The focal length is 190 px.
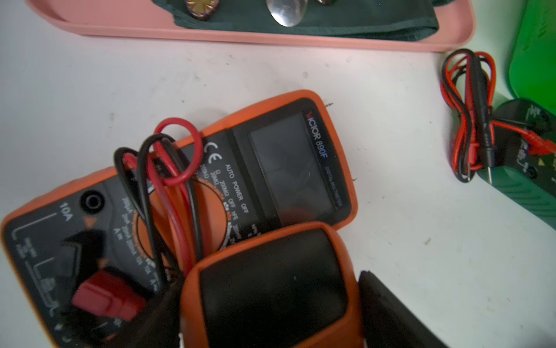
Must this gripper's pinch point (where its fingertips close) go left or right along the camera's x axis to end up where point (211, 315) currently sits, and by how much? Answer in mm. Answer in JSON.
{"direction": "left", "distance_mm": 22}

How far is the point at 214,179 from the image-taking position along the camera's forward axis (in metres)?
0.10

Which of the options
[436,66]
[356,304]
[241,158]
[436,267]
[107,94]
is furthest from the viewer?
[436,66]

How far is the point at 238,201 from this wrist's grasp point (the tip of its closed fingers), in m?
0.04

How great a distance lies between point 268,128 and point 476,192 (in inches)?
8.12

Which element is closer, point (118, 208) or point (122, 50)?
point (118, 208)

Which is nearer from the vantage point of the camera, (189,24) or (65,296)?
(65,296)

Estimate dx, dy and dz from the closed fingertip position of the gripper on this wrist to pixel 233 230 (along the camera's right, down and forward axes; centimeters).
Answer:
(-2.1, -2.2, 0.3)

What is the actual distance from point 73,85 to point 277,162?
15.7cm

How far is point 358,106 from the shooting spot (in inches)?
6.78

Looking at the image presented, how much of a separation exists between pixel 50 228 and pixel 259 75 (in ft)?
0.50

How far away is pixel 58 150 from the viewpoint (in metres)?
0.13

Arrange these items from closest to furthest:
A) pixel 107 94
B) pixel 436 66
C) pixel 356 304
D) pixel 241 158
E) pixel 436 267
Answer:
pixel 356 304 < pixel 241 158 < pixel 107 94 < pixel 436 267 < pixel 436 66

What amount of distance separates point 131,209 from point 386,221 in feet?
0.57

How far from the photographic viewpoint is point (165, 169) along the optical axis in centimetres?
9.6

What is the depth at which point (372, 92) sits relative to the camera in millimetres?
177

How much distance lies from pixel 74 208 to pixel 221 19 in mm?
155

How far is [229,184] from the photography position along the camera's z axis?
3.94 inches

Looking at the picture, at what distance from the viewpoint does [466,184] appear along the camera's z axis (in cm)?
17.8

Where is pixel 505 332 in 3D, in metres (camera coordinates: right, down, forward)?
(0.192, 0.127, 0.162)

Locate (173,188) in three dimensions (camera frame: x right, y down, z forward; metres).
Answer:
(-0.049, 0.008, 0.094)

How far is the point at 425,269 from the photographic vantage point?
0.16 meters

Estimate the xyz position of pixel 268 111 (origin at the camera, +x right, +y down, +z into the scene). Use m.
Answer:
(-0.003, -0.030, 0.106)

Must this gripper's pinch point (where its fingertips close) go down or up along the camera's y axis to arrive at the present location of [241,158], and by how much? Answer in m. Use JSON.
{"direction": "up", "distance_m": 0.056}

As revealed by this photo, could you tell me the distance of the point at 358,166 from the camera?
0.16 metres

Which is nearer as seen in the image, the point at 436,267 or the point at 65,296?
the point at 65,296

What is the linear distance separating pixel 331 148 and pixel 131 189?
101 mm
